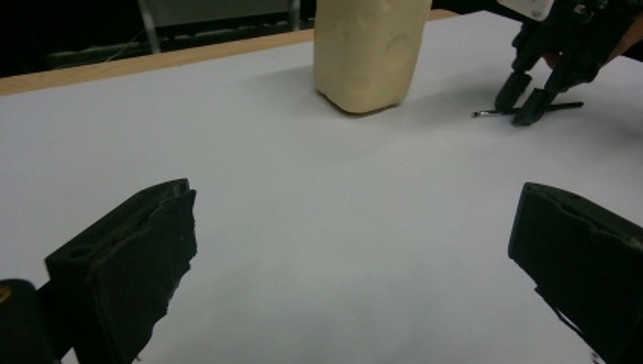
[request] Work out how far point (299, 208) is from the camera's viewpoint. Report lengths in cm.
[reply] approx. 24 centimetres
[request] Quick one: depth of point (354, 179) (cm)?
[reply] approx. 26 centimetres
[request] Distance, point (461, 226) to point (354, 179) (cm)?
[reply] approx. 9 centimetres
[request] Give the depth of point (390, 88) relative to the camera. Report lengths in cm.
[reply] approx. 32 centimetres
